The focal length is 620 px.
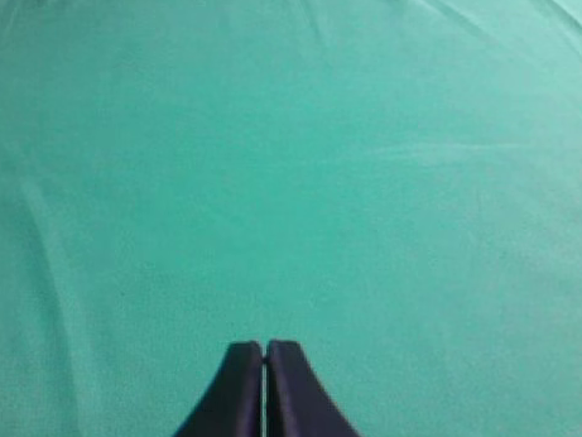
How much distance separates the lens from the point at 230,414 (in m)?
0.09

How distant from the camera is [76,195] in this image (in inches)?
14.49

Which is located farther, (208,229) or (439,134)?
(439,134)

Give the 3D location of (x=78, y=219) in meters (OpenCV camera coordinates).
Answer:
(-0.122, 0.000, 0.353)

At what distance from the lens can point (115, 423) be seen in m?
0.26

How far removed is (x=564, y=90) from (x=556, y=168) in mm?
94

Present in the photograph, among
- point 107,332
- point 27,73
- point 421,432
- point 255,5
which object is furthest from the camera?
point 255,5

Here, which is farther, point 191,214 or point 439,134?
point 439,134

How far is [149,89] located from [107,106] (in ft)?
0.11

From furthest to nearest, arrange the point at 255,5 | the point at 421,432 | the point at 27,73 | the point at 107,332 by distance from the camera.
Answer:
the point at 255,5, the point at 27,73, the point at 107,332, the point at 421,432

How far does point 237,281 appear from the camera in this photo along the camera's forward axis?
31.3 centimetres

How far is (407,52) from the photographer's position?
0.48 m

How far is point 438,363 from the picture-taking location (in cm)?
27.5

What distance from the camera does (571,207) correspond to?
35.4 centimetres

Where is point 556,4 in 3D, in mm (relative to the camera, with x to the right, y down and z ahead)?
(222, -180, 544)

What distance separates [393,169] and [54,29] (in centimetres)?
32.9

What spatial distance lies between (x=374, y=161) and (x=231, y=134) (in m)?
0.10

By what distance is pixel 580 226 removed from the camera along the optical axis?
34.1 centimetres

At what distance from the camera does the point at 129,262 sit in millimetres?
326

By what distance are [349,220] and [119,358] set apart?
0.14 metres

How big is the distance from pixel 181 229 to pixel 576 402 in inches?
8.15

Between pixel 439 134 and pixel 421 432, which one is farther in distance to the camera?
pixel 439 134

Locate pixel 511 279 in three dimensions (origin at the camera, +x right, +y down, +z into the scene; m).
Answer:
(0.108, 0.030, 0.313)
